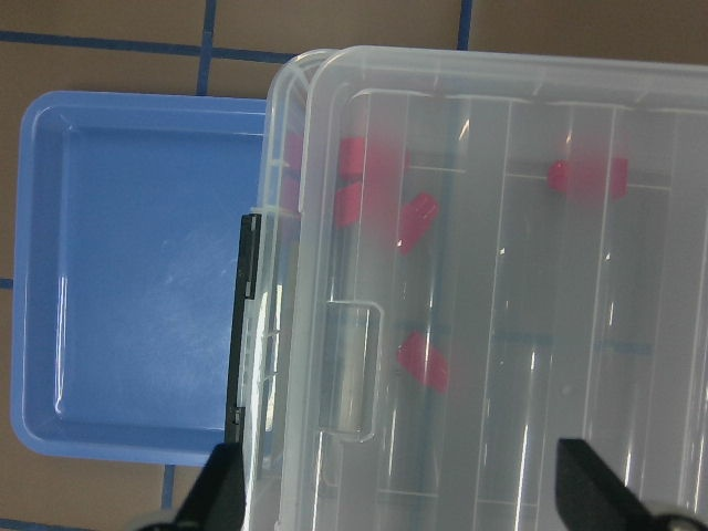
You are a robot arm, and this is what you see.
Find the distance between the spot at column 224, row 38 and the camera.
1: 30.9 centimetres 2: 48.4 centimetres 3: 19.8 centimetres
2
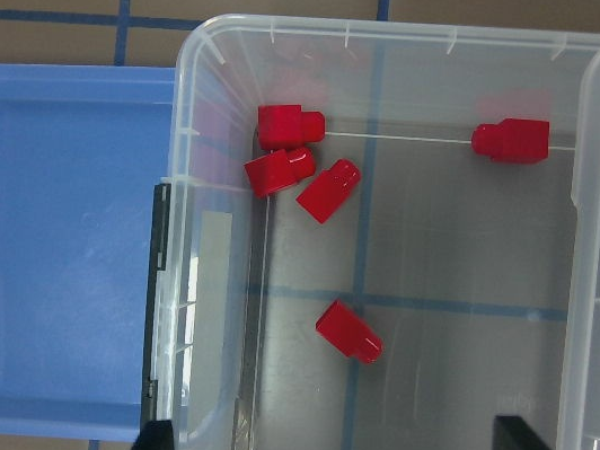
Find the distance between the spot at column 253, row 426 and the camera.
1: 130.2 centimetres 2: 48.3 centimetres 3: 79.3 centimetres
2
